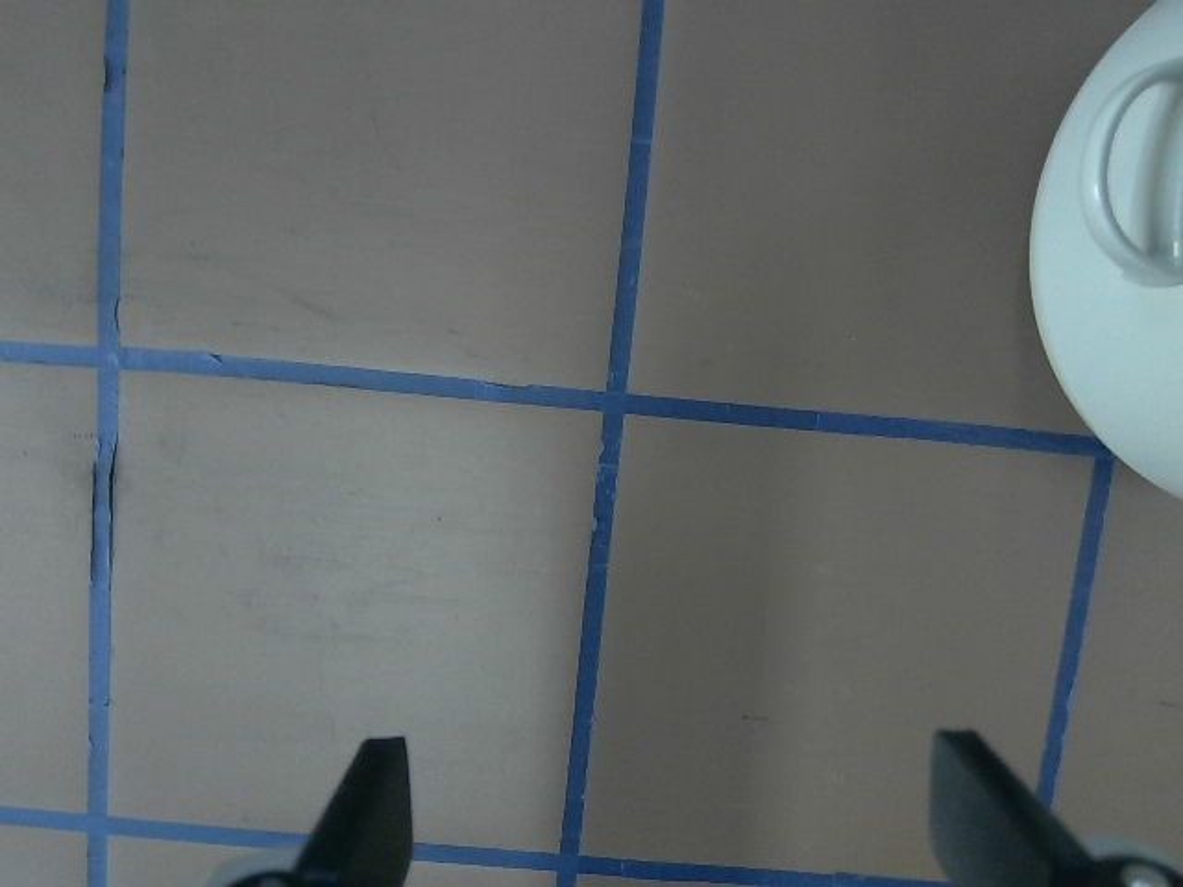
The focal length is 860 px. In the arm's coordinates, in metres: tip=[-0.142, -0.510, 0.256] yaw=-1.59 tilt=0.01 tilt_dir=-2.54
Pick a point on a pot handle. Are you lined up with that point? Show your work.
Pot handle: at (1098, 182)
Spot straight below the gripper: (619, 504)
Offset right in the picture ≈ 0.154 m
Offset up in the picture ≈ 0.128 m
Picture right, in the arm's axes = (cos(yaw), sin(yaw)) = (cos(-1.59), sin(-1.59)) = (-0.019, -1.000)
Picture up, in the arm's axes = (-sin(yaw), cos(yaw)) = (1.000, -0.019)
Move = offset right × picture right + offset up × picture up = 0.154 × (-0.019, -1.000) + 0.128 × (1.000, -0.019) = (0.125, -0.156) m
New position = tip + move = (-0.142, -0.510) + (0.125, -0.156) = (-0.017, -0.666) m
Distance to move = √(0.125² + (-0.156)²) = 0.200 m
Lined up (within 0.02 m)? 0.200 ≥ 0.02, so no
